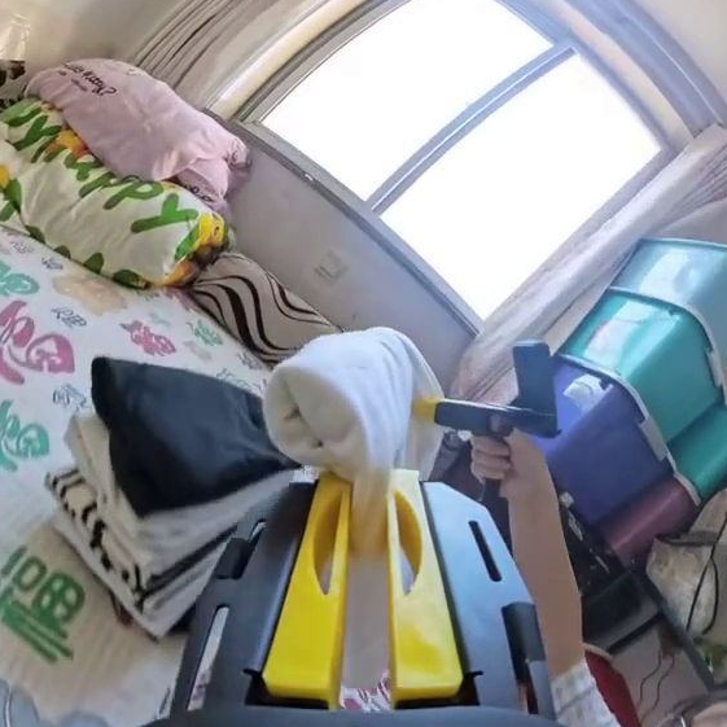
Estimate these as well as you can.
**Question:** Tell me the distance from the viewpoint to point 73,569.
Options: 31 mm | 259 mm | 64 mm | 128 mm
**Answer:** 259 mm

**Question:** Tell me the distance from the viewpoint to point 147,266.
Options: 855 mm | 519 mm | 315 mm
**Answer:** 855 mm

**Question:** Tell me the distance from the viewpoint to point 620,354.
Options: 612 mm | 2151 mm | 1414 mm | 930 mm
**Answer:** 930 mm

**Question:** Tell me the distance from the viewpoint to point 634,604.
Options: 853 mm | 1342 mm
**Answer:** 853 mm

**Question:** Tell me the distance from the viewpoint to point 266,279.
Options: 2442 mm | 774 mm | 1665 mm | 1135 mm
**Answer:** 1135 mm

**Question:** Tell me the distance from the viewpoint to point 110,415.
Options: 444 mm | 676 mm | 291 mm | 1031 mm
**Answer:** 291 mm

